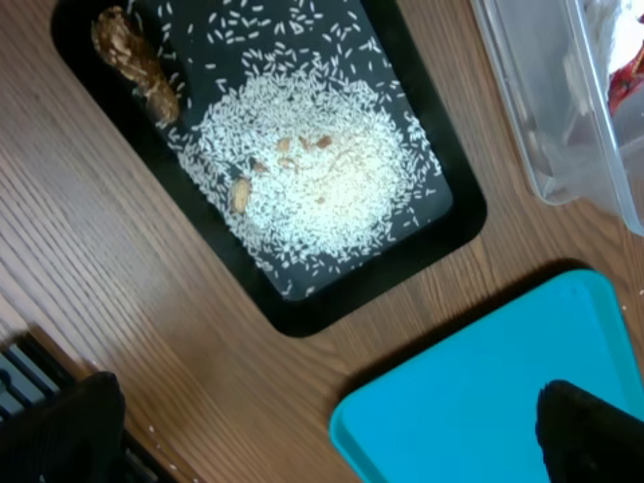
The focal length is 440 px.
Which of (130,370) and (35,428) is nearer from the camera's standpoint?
(35,428)

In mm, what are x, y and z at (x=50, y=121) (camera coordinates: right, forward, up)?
(-181, 294, 80)

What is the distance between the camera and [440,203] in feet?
1.165

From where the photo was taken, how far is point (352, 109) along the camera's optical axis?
1.035ft

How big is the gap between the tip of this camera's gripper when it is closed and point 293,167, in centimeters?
24.8

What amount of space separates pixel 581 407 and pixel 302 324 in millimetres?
293

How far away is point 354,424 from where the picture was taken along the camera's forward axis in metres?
0.430

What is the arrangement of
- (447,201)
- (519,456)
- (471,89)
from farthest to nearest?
(519,456)
(447,201)
(471,89)

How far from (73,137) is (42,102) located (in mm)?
27

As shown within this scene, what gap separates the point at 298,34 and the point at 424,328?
270mm

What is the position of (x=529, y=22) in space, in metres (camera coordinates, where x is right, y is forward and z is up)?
(0.142, 0.293, 0.150)

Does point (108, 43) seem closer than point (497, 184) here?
Yes

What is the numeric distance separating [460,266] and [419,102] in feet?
0.491

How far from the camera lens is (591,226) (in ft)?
1.269

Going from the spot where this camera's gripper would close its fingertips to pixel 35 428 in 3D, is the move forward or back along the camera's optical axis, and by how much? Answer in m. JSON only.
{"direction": "back", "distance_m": 0.026}

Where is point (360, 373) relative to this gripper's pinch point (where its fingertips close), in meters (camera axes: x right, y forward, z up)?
(0.035, 0.317, -0.091)

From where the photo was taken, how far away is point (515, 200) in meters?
0.366

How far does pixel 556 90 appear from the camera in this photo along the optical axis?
0.308 metres

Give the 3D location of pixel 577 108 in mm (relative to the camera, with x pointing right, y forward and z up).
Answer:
(179, 299, 94)

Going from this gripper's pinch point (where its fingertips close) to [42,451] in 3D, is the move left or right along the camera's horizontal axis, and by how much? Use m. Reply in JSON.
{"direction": "left", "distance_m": 0.047}

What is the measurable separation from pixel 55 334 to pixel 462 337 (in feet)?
1.149

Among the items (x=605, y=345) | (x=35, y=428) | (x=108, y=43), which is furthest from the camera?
(x=605, y=345)

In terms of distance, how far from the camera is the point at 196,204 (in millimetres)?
325

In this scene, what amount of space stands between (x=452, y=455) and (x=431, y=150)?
0.337 m

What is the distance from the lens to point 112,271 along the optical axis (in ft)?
1.112

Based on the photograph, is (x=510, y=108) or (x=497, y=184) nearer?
(x=510, y=108)

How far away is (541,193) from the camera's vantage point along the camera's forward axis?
35.9 centimetres
